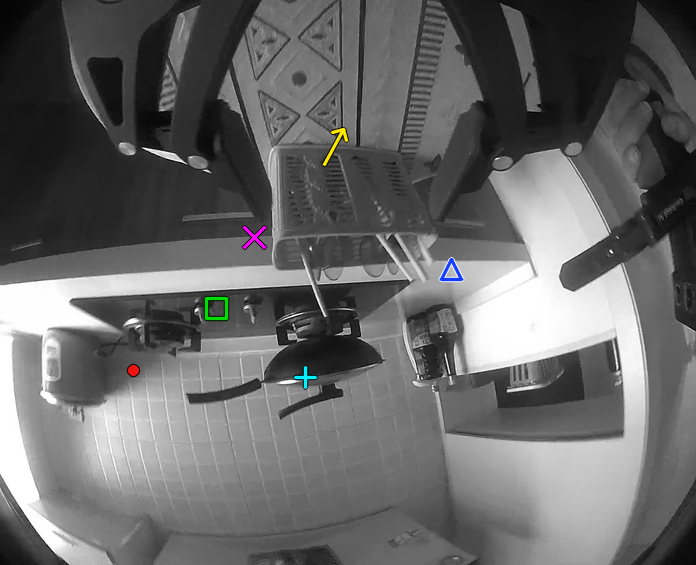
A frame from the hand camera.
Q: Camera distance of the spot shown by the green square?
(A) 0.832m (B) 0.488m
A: (B) 0.488m
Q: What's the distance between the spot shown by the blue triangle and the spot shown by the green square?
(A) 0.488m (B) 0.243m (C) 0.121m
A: (A) 0.488m
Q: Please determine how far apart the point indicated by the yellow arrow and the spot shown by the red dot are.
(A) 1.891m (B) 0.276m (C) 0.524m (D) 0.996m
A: (D) 0.996m
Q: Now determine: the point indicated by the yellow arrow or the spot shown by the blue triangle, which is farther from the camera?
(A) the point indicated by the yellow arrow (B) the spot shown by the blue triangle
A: (B) the spot shown by the blue triangle
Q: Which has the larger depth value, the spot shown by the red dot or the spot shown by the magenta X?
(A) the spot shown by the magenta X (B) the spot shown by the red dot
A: (B) the spot shown by the red dot
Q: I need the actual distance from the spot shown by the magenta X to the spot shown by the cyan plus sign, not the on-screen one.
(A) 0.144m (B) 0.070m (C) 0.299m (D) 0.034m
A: (C) 0.299m
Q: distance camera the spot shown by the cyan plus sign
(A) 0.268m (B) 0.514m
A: (B) 0.514m
